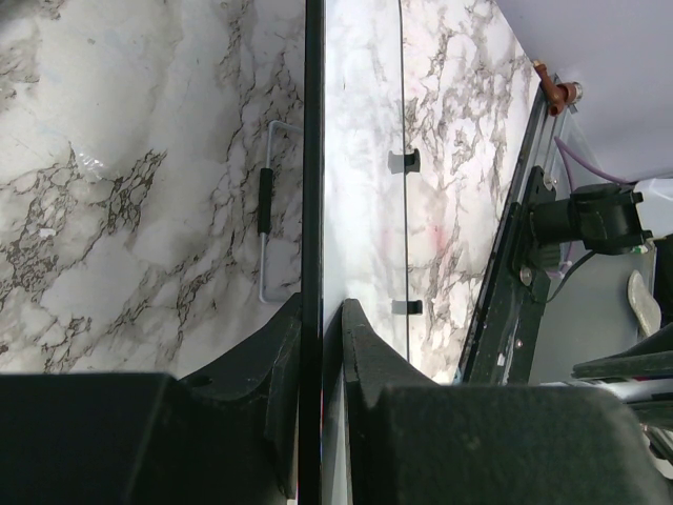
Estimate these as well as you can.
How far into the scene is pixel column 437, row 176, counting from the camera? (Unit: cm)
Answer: 49.0 centimeters from the camera.
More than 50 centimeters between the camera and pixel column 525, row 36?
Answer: Yes.
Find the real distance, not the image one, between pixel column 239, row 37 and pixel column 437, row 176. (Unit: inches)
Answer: Close to 10.5 inches.
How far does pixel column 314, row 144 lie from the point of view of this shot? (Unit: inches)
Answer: Somewhere near 4.8 inches.
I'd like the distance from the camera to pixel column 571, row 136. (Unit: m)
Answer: About 0.758 meters.
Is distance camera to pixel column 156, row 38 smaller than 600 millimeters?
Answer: Yes.
